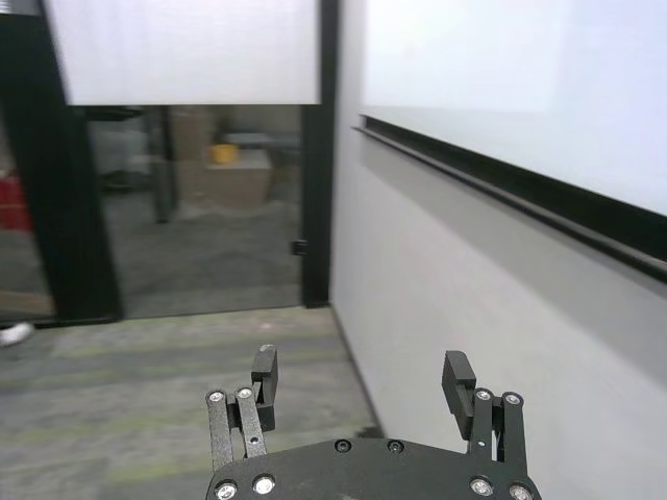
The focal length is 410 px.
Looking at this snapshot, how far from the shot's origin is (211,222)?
190.4cm

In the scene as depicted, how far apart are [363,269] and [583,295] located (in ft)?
3.401

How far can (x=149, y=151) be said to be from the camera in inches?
66.85

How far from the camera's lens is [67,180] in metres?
1.667

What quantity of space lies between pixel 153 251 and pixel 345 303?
3.033ft

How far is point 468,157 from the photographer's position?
754mm

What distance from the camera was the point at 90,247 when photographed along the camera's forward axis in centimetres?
181.9

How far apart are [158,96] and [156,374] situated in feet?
3.678

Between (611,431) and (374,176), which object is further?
(374,176)

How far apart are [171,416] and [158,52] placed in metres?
1.345

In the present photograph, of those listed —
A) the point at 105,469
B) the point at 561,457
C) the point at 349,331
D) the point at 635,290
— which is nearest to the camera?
the point at 635,290

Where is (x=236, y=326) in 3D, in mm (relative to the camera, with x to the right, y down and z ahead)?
(-486, 370, 2050)

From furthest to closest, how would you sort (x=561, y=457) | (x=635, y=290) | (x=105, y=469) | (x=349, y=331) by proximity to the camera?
(x=349, y=331) → (x=105, y=469) → (x=561, y=457) → (x=635, y=290)

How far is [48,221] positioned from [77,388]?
70.9cm

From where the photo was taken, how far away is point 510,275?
686 mm

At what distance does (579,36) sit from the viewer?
0.502 meters

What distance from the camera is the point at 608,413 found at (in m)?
0.517

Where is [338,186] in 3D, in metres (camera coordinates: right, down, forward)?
(0.021, -0.292, 1.843)

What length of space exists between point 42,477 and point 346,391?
1.046 m

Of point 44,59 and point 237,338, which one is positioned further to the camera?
point 237,338

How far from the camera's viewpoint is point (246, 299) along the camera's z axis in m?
2.124

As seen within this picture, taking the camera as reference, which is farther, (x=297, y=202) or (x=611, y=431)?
(x=297, y=202)

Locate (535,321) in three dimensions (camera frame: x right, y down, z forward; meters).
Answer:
(0.314, 0.108, 0.636)
